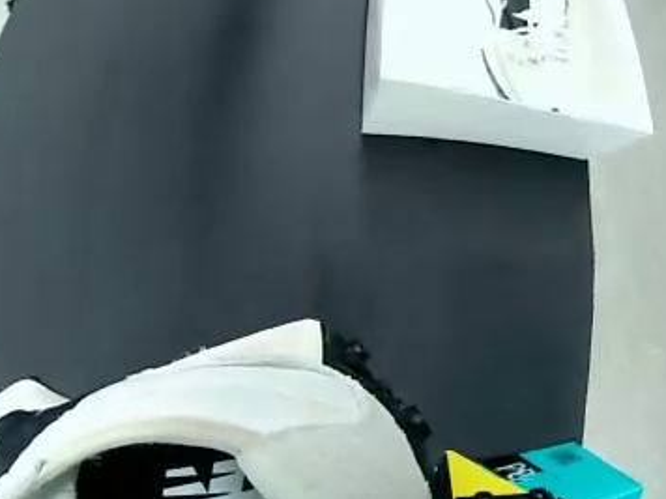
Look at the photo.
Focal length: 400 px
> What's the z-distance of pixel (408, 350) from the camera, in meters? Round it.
0.43
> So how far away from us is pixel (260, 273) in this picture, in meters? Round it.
0.43
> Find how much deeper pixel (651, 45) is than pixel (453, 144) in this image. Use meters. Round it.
0.91
